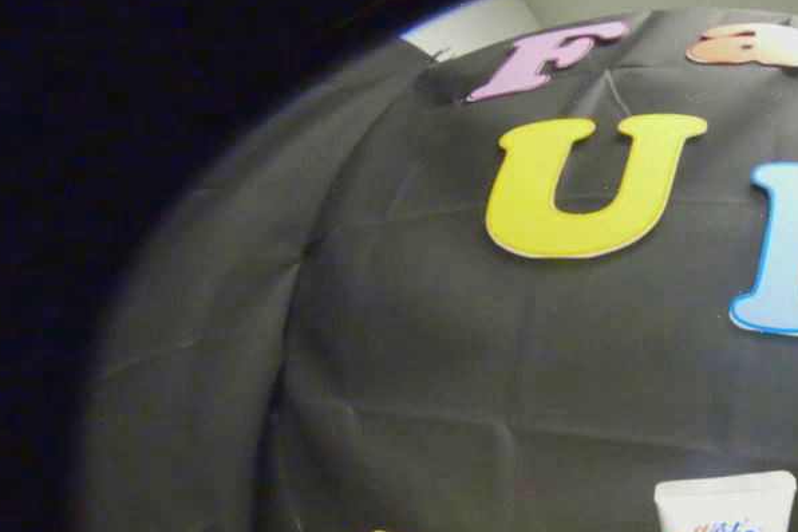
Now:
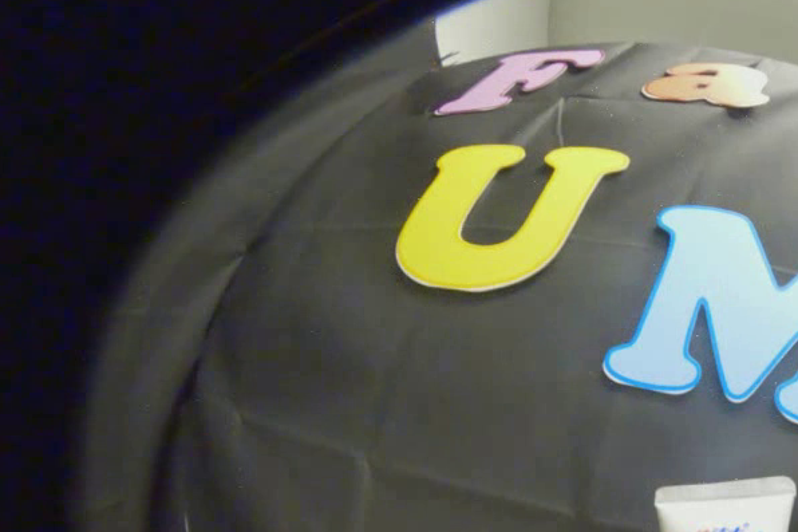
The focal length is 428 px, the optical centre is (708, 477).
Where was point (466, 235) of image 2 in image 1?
[561, 206]
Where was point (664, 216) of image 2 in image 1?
[758, 173]
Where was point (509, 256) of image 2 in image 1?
[614, 221]
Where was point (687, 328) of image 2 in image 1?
out of view
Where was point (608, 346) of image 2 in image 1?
[732, 296]
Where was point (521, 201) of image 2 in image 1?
[608, 170]
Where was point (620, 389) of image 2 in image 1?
[748, 334]
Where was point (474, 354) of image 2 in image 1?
[602, 315]
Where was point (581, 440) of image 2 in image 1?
[721, 385]
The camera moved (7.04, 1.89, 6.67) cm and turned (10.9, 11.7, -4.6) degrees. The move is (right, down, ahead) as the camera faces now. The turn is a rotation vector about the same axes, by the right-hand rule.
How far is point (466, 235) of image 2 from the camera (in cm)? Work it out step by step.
Same point in image 1: (561, 206)
Lens distortion: too large to triangulate
Estimated depth ~ 50.9 cm
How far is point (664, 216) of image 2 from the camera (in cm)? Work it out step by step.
Same point in image 1: (758, 173)
Lens distortion: too large to triangulate
Estimated depth ~ 56.2 cm
